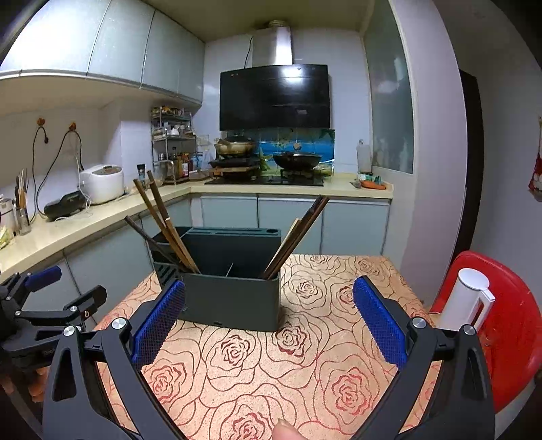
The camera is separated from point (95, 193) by 827 mm.
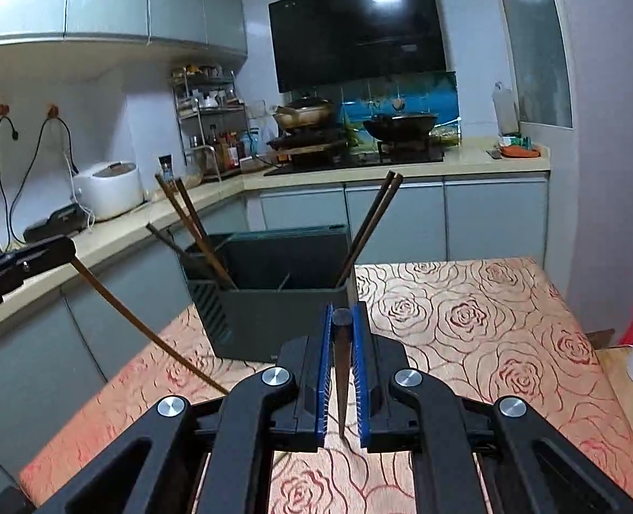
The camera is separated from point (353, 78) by 1417 mm.
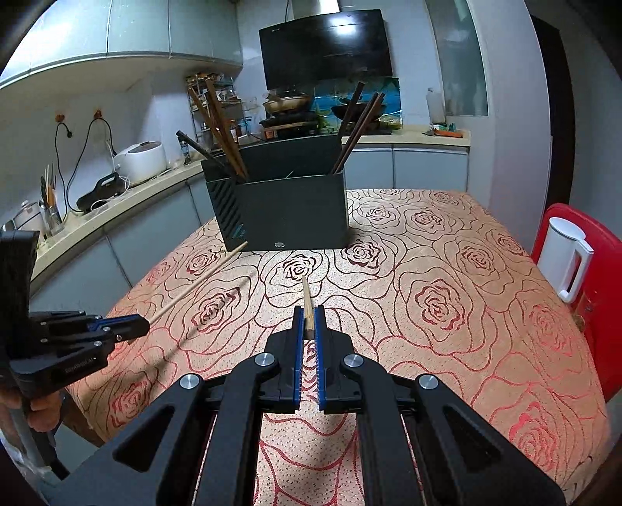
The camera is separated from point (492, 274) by 248 mm.
